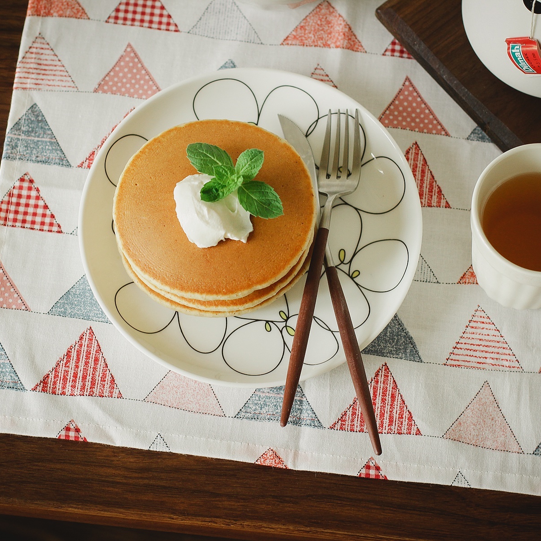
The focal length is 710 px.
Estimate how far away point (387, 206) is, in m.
0.429
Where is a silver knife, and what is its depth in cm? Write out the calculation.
Position in the image: (300, 149)
Opposite edges: (282, 114), (317, 222)
Apparent size = sqrt((317 - 282)^2 + (222 - 114)^2) = 114 px
Actual size: about 6.9 cm
Distance from the camera = focal length * actual size / apparent size = 710 * 6.9 / 114 = 43.0 cm
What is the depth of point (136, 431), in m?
0.433
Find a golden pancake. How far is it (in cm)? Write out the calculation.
Position in the image: (230, 256)
Opposite edges: (113, 217), (314, 214)
Apparent size = sqrt((314 - 113)^2 + (217 - 214)^2) = 201 px
Actual size: about 11.4 cm
Distance from the camera = focal length * actual size / apparent size = 710 * 11.4 / 201 = 40.3 cm
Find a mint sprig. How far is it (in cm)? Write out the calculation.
Position in the image: (235, 178)
Opposite edges: (186, 147), (283, 213)
Apparent size = sqrt((283 - 186)^2 + (213 - 147)^2) = 117 px
Actual size: about 6.4 cm
Distance from the camera = focal length * actual size / apparent size = 710 * 6.4 / 117 = 38.8 cm
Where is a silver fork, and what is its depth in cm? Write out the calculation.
Position in the image: (333, 186)
Opposite edges: (338, 111), (374, 449)
Apparent size = sqrt((374 - 338)^2 + (449 - 111)^2) = 340 px
Actual size: about 19.6 cm
Distance from the camera = focal length * actual size / apparent size = 710 * 19.6 / 340 = 40.9 cm
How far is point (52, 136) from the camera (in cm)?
46.5
